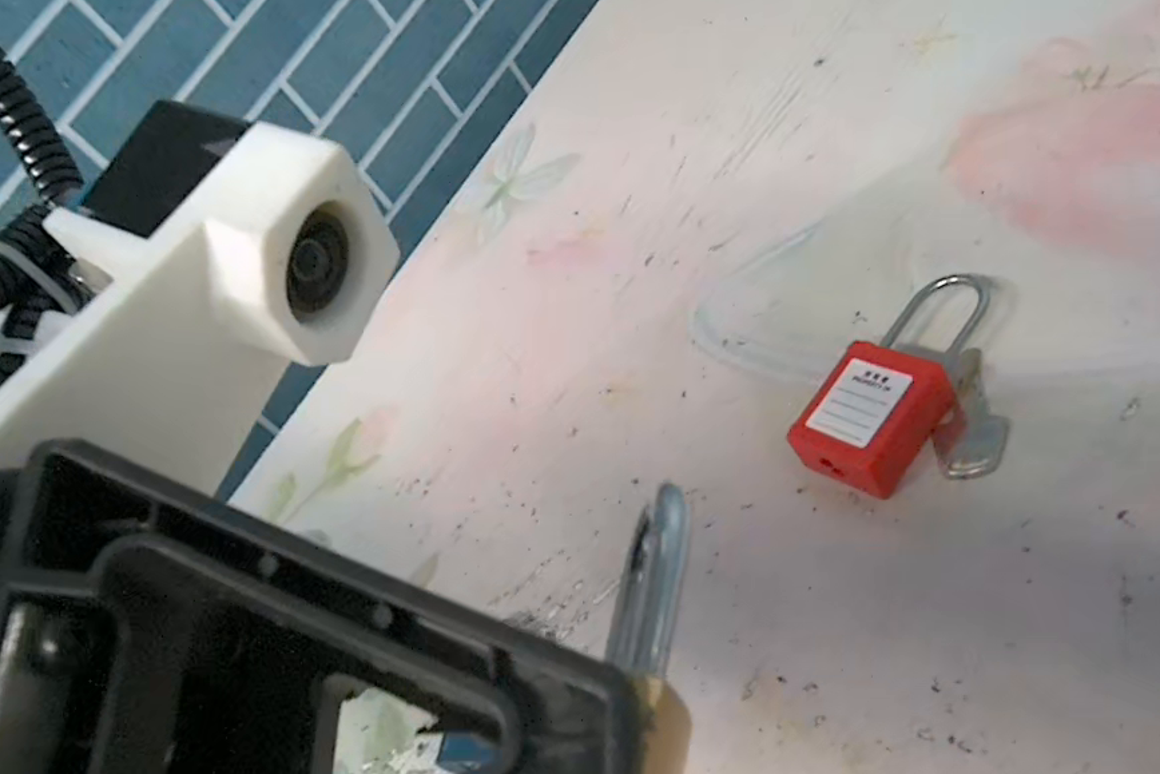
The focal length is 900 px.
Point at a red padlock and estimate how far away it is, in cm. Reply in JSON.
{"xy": [882, 408], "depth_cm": 31.8}
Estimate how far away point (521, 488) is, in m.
0.45
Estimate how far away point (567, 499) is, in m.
0.42
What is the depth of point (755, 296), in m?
0.42
